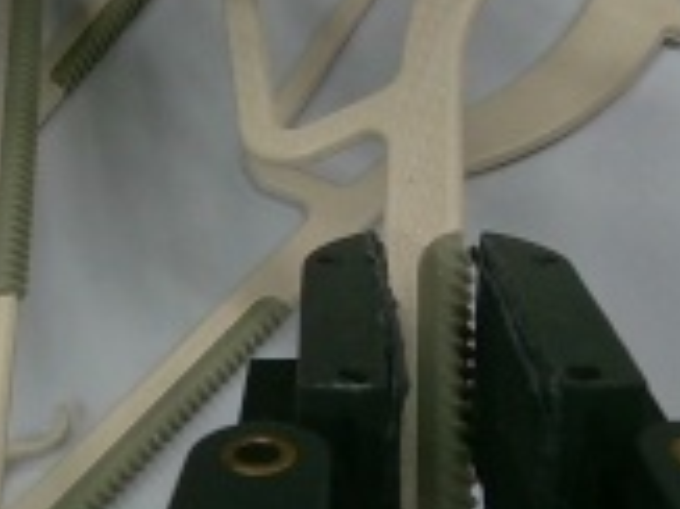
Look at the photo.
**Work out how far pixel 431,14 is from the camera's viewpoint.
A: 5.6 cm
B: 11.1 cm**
B: 11.1 cm

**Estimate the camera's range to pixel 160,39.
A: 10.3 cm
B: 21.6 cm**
B: 21.6 cm

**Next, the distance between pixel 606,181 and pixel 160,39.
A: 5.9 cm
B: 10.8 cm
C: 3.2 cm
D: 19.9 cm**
B: 10.8 cm

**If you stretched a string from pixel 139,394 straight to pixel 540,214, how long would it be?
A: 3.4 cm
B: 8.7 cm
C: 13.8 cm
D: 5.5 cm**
B: 8.7 cm

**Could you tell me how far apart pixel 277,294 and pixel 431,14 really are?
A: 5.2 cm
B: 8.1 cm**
B: 8.1 cm

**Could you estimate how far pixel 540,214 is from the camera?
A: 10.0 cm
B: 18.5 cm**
B: 18.5 cm

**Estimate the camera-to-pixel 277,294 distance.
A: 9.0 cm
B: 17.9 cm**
B: 17.9 cm

